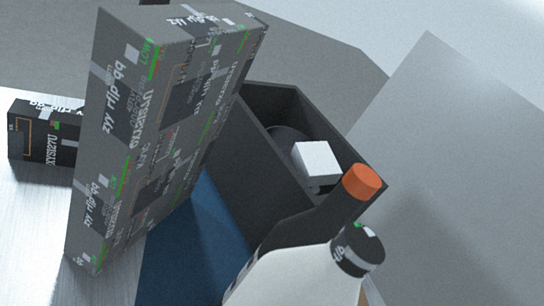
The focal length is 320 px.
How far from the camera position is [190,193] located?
1.850ft

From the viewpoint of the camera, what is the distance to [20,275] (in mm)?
373

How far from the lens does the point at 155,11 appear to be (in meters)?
0.269

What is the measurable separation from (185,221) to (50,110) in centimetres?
25.6

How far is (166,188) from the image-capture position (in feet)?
1.423

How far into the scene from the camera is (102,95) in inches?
10.55

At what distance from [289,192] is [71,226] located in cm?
27.7

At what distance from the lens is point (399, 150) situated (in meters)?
0.872

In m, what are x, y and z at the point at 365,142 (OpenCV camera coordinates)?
(0.282, -0.032, 0.972)

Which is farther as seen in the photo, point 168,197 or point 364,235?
point 168,197

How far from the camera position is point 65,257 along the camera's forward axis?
0.410 metres

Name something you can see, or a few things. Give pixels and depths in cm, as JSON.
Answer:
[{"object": "box", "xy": [152, 117], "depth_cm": 28.4}]

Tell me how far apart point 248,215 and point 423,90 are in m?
0.580

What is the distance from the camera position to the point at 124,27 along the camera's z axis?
0.231m

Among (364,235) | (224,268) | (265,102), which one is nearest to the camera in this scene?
(364,235)

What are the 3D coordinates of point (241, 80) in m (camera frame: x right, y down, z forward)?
(-0.041, -0.096, 0.427)

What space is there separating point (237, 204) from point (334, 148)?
22.1cm

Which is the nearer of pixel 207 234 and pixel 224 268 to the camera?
pixel 224 268
